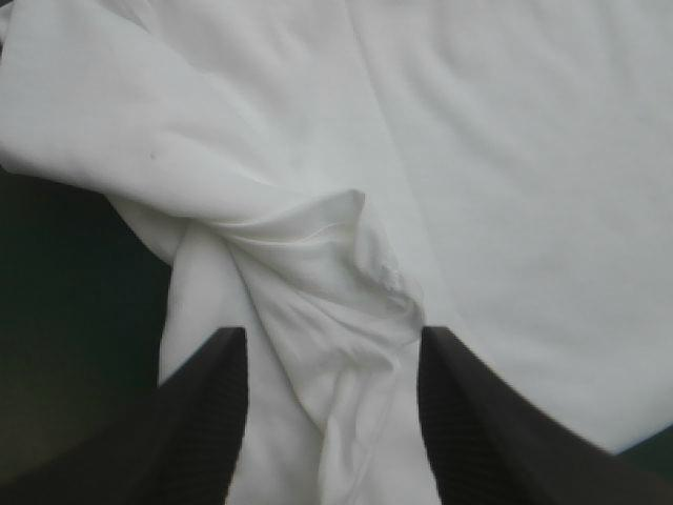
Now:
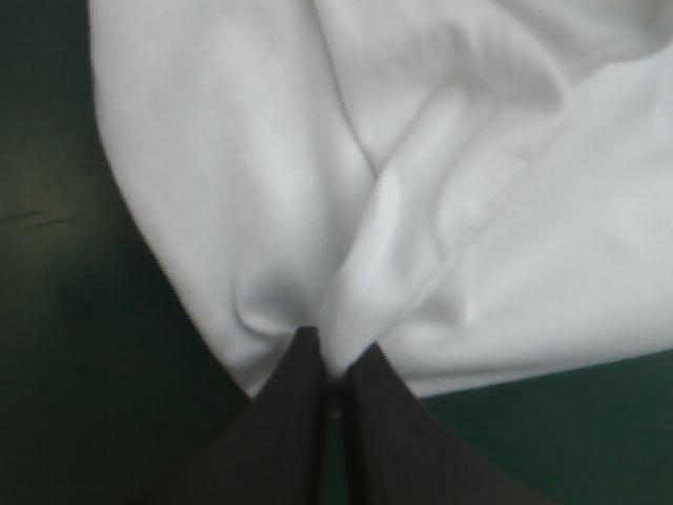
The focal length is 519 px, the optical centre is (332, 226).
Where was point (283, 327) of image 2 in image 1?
out of view
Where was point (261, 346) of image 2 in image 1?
out of view
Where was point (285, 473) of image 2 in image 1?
on the gripper
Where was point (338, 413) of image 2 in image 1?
on the gripper
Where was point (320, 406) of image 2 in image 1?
on the gripper
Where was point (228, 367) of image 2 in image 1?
out of view
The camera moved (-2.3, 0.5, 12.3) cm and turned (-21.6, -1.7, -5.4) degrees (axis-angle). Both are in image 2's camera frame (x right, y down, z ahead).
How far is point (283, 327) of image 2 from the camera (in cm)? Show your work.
In image 1: out of view, so can't triangulate
Depth ≈ 12.0 cm
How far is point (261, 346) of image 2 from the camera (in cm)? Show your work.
In image 1: out of view, so can't triangulate
Depth ≈ 12.0 cm
